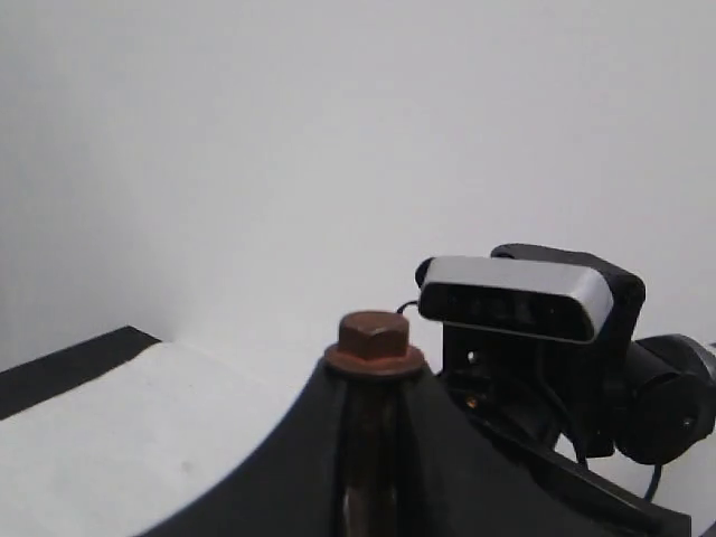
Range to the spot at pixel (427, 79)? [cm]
60.8 centimetres

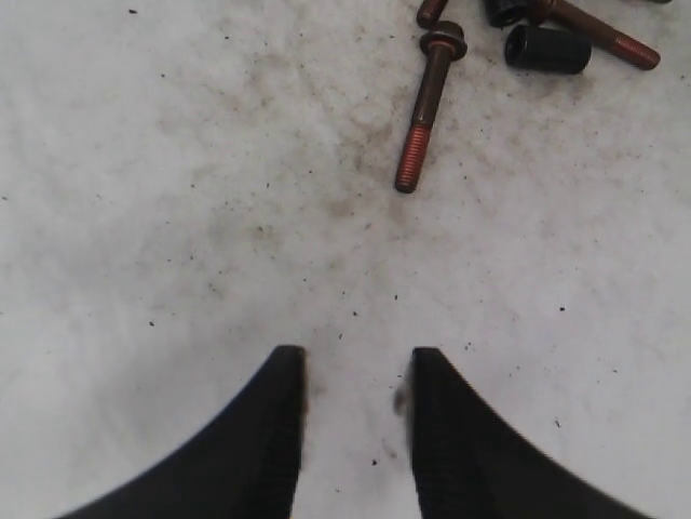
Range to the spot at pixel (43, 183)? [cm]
18.8 centimetres

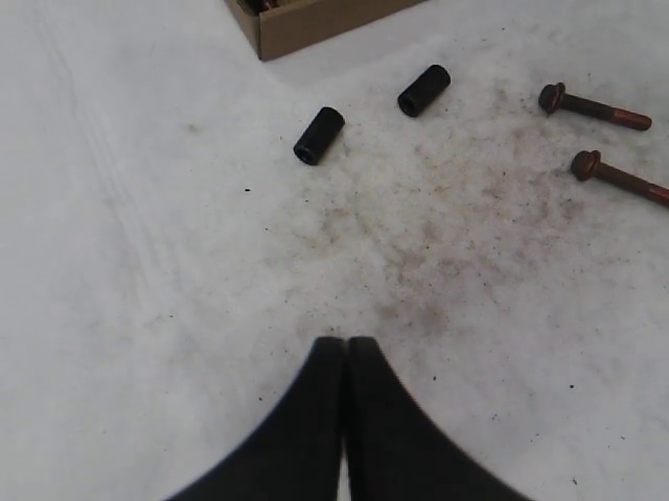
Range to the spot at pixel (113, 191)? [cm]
30.1 centimetres

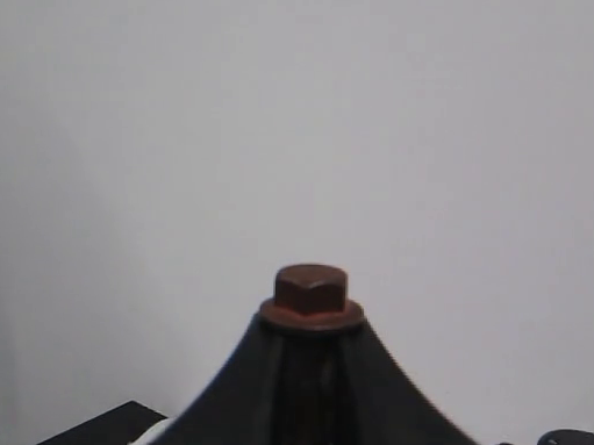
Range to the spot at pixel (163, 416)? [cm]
82.8 centimetres

